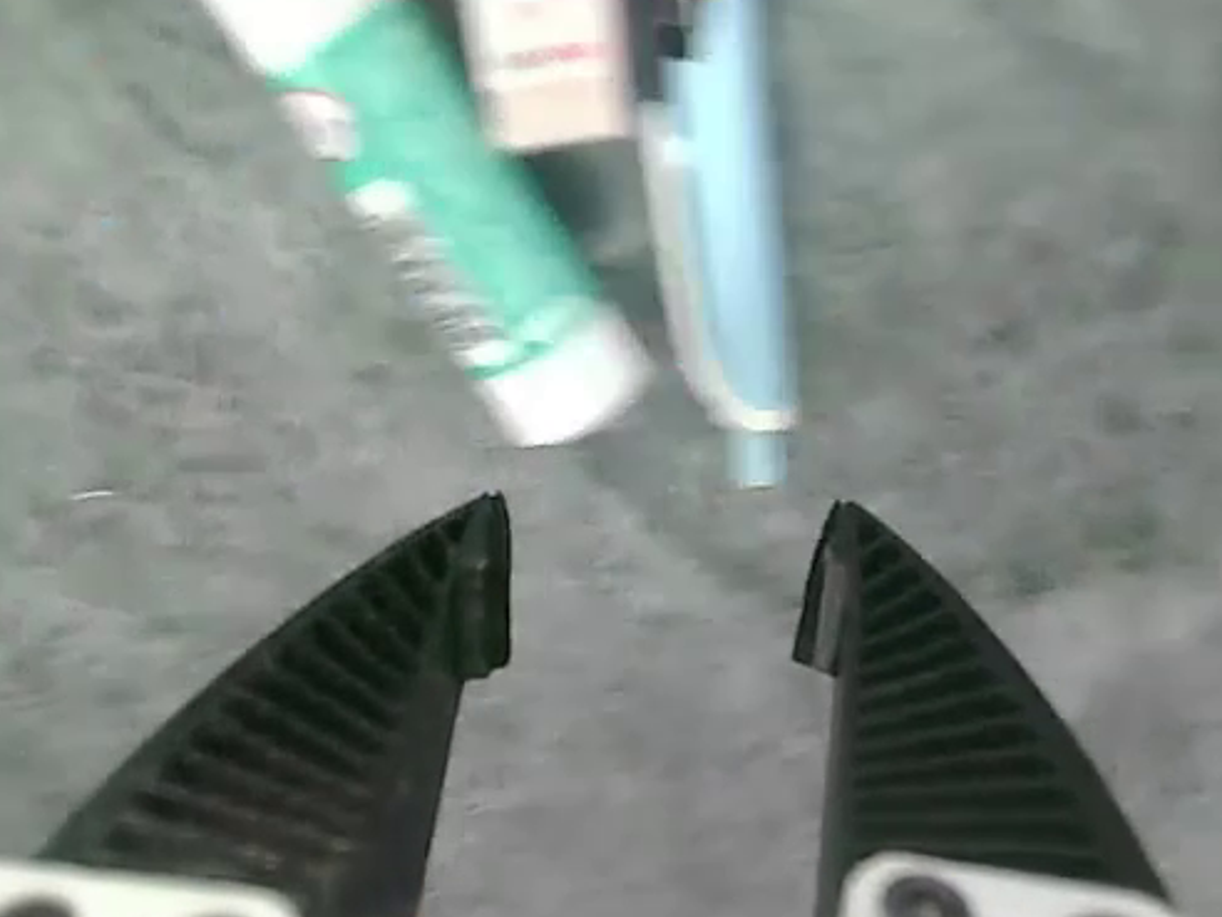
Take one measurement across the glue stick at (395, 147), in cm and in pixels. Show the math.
Real size: about 2.0 cm
Opposite edges: (341, 185), (468, 97)
Size in the image = sqrt((468 - 341)^2 + (185 - 97)^2) = 155 px
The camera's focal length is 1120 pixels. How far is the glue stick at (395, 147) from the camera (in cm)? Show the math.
Depth = focal length * real size / size in the image = 1120 * 2.0 / 155 = 14.5 cm
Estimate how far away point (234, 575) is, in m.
0.180
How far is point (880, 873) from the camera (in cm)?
7.8
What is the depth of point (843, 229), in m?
0.163
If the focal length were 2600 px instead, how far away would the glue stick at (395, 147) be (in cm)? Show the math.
Depth = focal length * real size / size in the image = 2600 * 2.0 / 155 = 33.5 cm
